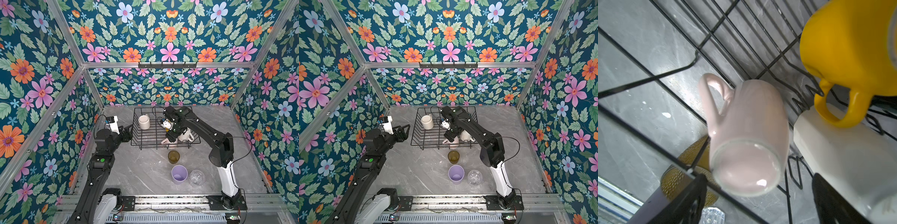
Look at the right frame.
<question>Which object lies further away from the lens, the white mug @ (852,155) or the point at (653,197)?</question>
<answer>The point at (653,197).</answer>
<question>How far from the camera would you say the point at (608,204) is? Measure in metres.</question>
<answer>Approximately 0.292 metres.</answer>
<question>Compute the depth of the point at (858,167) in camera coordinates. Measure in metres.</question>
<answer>Approximately 0.096 metres.</answer>
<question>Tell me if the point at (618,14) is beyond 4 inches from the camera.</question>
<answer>Yes.</answer>
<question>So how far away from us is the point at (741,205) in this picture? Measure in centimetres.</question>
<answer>Approximately 12.5 centimetres.</answer>
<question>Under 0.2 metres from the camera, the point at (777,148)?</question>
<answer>Yes.</answer>
